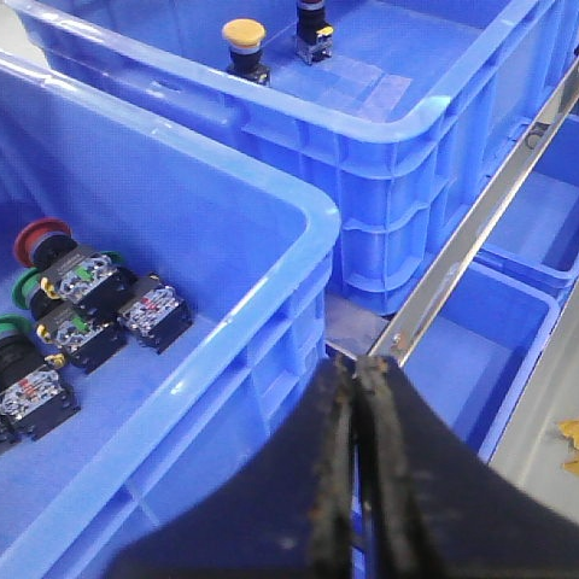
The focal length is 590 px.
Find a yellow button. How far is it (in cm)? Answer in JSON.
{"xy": [244, 33], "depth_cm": 53.4}
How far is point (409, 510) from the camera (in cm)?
7.1
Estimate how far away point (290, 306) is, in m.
0.247
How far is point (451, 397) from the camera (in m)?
0.918
